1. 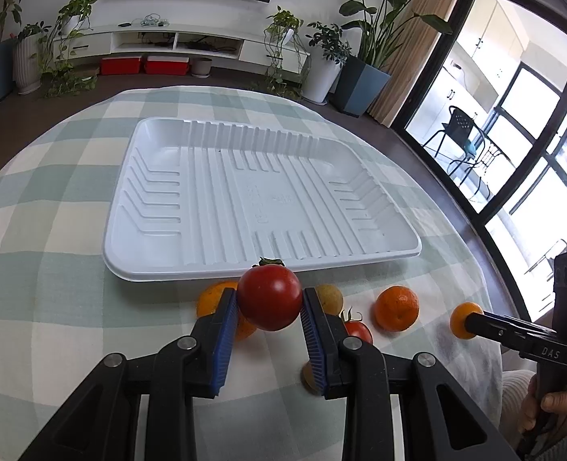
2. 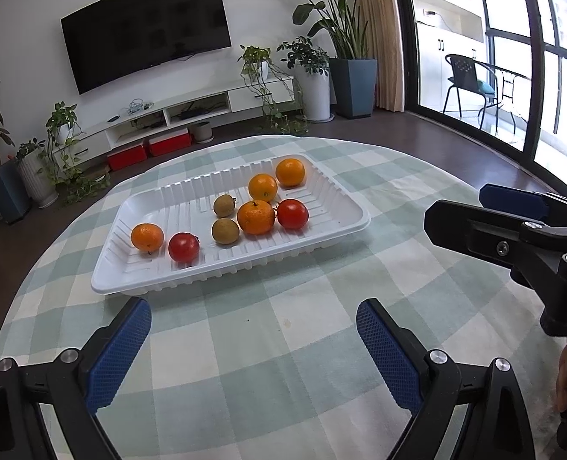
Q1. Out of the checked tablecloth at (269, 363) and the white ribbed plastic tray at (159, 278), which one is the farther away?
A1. the white ribbed plastic tray

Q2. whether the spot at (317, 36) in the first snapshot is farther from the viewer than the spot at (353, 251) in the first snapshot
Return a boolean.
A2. true

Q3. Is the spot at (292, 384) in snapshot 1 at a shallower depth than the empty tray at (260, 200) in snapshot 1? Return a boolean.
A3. true

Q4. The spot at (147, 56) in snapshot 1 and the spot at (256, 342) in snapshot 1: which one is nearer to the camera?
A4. the spot at (256, 342) in snapshot 1

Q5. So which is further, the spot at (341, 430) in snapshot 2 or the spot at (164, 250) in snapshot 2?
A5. the spot at (164, 250) in snapshot 2

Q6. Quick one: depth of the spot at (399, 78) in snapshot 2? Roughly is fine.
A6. approx. 74 inches

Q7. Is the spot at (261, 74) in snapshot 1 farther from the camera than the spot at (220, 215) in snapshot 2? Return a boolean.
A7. true

